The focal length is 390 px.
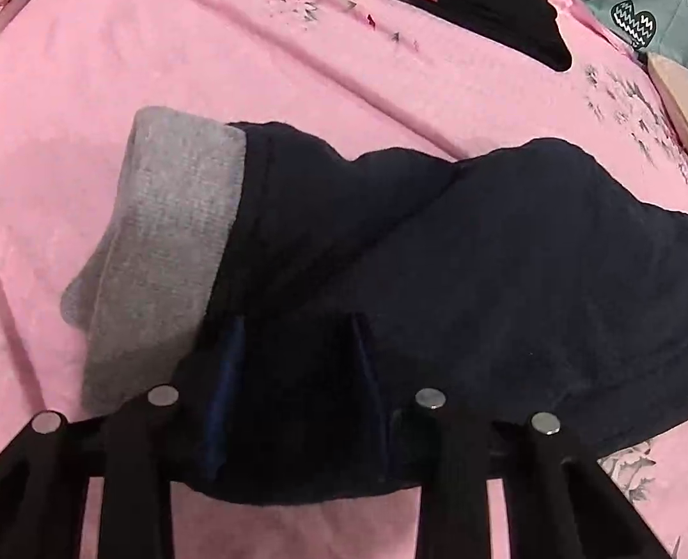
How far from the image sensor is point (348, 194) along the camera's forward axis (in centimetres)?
13.2

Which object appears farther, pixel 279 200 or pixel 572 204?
pixel 572 204

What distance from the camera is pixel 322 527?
4.34 inches

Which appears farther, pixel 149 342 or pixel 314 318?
pixel 314 318

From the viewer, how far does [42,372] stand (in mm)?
107

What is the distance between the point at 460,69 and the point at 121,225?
28.5 cm

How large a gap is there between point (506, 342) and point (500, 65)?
288mm

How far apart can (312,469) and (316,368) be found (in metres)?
0.030

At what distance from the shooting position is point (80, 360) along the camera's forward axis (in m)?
0.114

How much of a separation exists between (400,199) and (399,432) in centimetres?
9.4

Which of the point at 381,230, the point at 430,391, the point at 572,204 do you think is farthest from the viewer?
the point at 572,204

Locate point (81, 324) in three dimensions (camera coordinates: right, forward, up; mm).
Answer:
(-92, 117, -19)

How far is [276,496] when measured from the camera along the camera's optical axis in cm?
10.0

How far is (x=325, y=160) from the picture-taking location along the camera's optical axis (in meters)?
0.131

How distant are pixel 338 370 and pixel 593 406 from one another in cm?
11.7

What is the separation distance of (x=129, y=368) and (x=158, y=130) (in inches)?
2.73

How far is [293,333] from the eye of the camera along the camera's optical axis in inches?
4.63

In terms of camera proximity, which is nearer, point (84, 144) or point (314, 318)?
point (314, 318)

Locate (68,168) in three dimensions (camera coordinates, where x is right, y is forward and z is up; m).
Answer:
(-0.123, 0.140, 0.047)

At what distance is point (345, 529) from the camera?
4.41 inches

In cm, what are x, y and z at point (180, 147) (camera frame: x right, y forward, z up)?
(-4.6, 10.0, 3.7)

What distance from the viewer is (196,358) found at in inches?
3.51

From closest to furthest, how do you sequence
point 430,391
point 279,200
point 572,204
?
point 430,391, point 279,200, point 572,204
